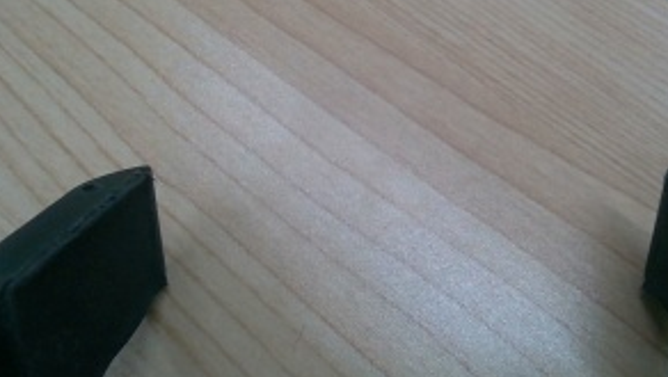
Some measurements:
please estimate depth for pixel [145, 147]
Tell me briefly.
Estimated at 0.112 m.
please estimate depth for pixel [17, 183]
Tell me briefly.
Estimated at 0.110 m.
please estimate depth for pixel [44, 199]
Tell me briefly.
Estimated at 0.109 m.
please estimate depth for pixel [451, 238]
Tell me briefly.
Estimated at 0.101 m.
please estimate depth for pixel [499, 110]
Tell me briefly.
Estimated at 0.111 m.
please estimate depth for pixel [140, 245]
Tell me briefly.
Estimated at 0.079 m.
